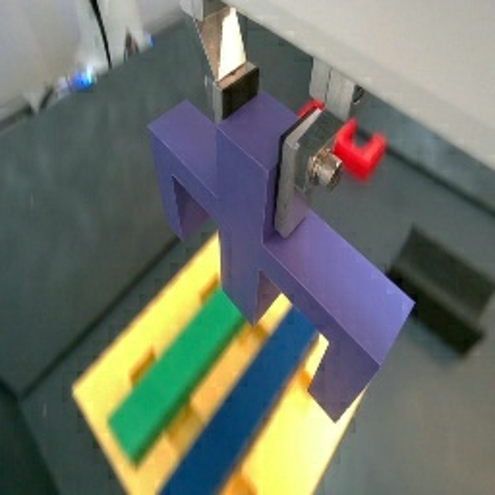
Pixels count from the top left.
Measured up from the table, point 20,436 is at 2.2 cm.
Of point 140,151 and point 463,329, point 140,151 is higher.
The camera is 37.5 cm above the table.
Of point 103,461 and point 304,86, point 103,461 is lower.
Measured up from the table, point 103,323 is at 0.0 cm.
